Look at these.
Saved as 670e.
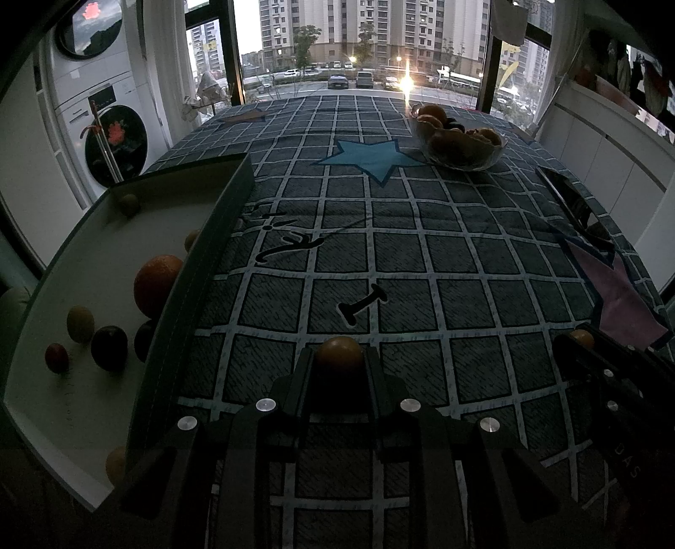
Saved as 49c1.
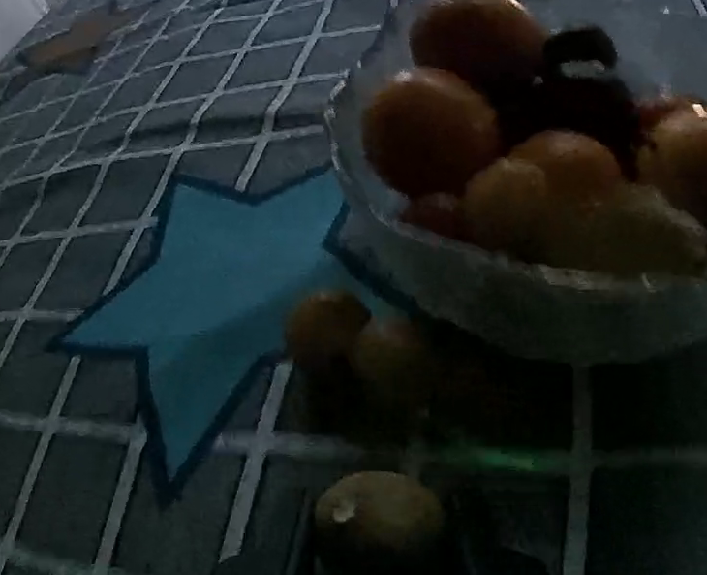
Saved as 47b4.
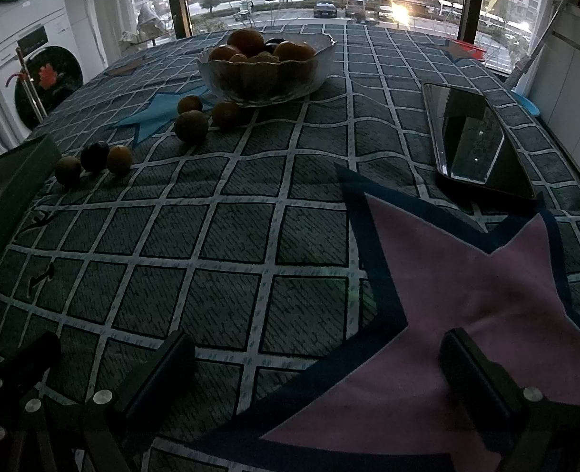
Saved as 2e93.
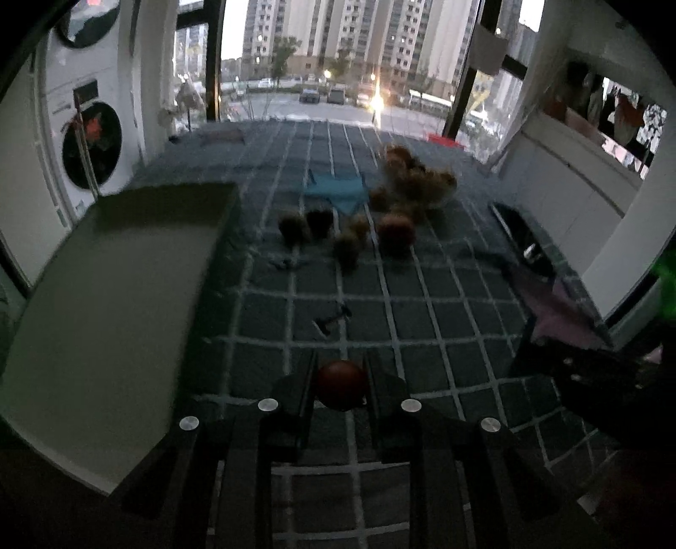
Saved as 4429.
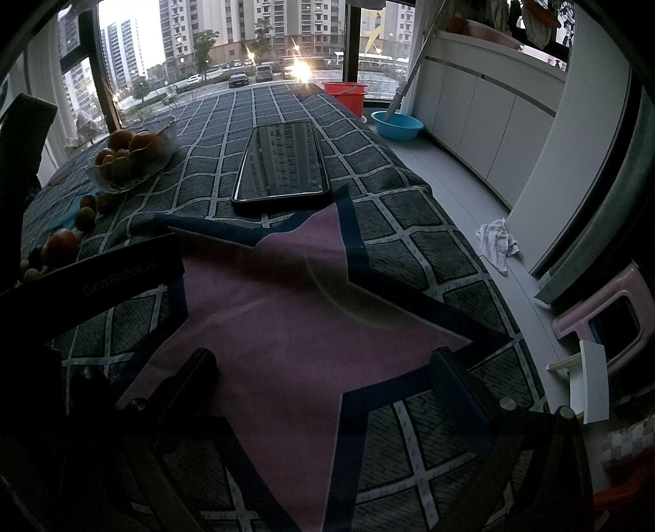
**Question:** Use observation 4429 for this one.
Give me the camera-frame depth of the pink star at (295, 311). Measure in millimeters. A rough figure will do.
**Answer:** Maybe 126 millimetres.

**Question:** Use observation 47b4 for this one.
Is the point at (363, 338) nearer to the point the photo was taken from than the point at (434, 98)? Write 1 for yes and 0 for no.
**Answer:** 1

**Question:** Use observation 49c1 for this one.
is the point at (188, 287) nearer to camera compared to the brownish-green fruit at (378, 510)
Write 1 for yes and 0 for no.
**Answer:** 0

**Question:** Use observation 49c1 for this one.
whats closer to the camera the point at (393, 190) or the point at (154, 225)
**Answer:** The point at (393, 190), by the look of it.

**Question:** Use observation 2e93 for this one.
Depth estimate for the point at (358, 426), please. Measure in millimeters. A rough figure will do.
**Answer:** Depth: 145 millimetres.

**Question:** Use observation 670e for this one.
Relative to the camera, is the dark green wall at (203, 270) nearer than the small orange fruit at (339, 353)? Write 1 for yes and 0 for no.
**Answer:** 0

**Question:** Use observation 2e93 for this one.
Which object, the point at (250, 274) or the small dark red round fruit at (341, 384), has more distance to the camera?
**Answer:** The point at (250, 274) is further.

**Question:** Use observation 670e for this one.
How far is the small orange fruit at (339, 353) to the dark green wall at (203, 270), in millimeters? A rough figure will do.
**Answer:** My estimate is 99 millimetres.

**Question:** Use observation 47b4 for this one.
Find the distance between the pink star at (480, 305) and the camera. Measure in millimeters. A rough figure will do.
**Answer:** 110 millimetres.

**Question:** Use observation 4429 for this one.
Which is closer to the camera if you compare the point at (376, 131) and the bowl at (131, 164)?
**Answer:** the bowl at (131, 164)

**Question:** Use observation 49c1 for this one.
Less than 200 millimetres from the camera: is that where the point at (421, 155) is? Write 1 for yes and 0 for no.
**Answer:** 1

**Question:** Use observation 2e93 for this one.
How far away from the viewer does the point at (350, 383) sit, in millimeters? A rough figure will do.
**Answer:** 104 millimetres.

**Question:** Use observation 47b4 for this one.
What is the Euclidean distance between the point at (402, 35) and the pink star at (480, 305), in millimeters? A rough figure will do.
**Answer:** Estimated: 529 millimetres.

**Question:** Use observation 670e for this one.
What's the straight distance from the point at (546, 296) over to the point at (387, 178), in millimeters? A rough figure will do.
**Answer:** That's roughly 180 millimetres.

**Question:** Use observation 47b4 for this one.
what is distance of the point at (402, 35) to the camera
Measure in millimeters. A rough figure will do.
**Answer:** I'd estimate 423 millimetres.

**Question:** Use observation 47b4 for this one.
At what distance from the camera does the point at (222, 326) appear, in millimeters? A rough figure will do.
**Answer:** Looks like 119 millimetres.

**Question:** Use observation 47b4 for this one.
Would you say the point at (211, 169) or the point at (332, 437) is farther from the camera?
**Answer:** The point at (211, 169) sits farther back.

